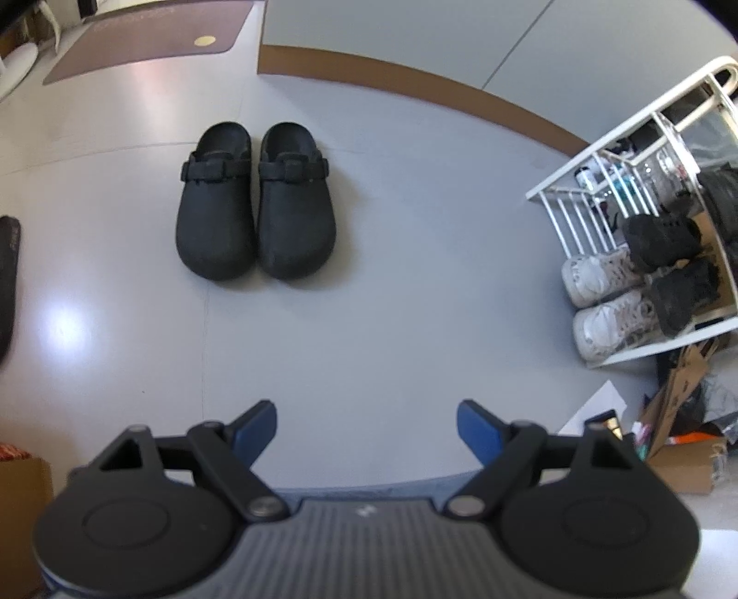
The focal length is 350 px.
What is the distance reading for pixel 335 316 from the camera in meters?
0.496

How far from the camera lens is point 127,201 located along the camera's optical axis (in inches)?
17.24

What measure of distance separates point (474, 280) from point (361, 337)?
0.238 m

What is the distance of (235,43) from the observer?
0.583 metres

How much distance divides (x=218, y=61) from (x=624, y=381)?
1.244m

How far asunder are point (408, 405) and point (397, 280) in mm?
196

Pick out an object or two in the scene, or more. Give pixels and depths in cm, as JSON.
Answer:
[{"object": "floor", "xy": [369, 322], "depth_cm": 50.8}]

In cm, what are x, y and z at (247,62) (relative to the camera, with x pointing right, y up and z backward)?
(-27.1, 59.8, -57.5)

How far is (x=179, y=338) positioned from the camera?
42.2 centimetres

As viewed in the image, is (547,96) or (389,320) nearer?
(389,320)

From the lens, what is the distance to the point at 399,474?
464 mm

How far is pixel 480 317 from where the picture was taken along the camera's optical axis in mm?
570

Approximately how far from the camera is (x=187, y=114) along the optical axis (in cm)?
50.5

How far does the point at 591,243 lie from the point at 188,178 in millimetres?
873

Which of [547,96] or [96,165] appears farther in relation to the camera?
[547,96]

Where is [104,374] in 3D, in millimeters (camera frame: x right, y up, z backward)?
(-370, -72, -375)

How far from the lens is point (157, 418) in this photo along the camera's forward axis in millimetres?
387
